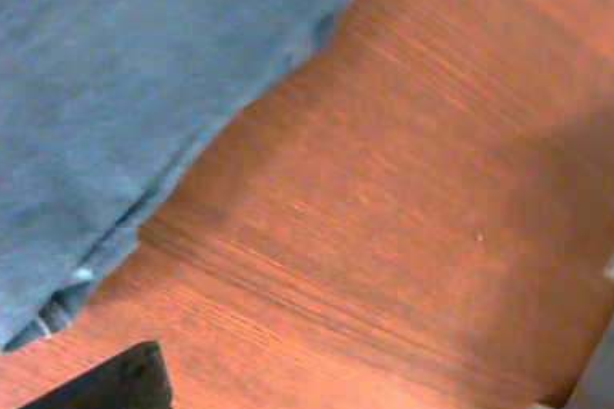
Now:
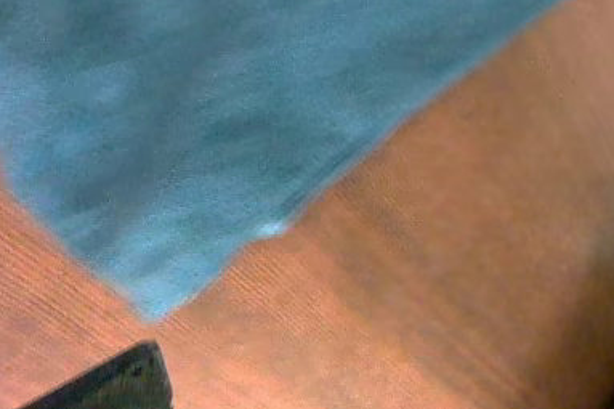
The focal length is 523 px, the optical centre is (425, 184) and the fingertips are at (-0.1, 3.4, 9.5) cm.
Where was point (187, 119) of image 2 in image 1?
out of view
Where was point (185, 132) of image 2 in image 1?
out of view
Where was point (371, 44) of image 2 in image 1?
[126, 125]
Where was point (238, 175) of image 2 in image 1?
[37, 246]
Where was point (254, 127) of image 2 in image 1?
[45, 210]
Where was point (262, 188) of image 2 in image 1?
[56, 250]
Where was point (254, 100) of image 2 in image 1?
[41, 193]
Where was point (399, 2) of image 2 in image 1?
[139, 88]
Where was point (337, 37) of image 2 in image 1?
[96, 131]
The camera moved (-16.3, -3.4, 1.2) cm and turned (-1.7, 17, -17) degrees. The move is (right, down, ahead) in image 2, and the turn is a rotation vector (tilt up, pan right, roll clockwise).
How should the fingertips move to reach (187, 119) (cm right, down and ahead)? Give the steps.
In image 1: out of view, so can't triangulate
Depth by eye ~ 14.5 cm
Right of the camera = (x - centre x) * depth / focal length = (187 - 425) * 14.5 / 523 = -6.6 cm
Down from the camera = (y - centre y) * depth / focal length = (119 - 184) * 14.5 / 523 = -1.8 cm
Offset = (right, down, depth) - fingertips = (-6.6, -1.8, 14.5) - (-0.1, 3.4, 9.5) = (-6.5, -5.2, 5.0) cm
Between the fingers? no
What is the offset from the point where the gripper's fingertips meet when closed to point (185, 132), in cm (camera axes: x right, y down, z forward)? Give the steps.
In image 1: out of view, so can't triangulate
Depth by eye ~ 14.4 cm
Right of the camera = (x - centre x) * depth / focal length = (185 - 425) * 14.4 / 523 = -6.6 cm
Down from the camera = (y - centre y) * depth / focal length = (132 - 184) * 14.4 / 523 = -1.4 cm
Offset = (right, down, depth) - fingertips = (-6.6, -1.4, 14.4) - (-0.1, 3.4, 9.5) = (-6.5, -4.8, 4.9) cm
Between the fingers? no
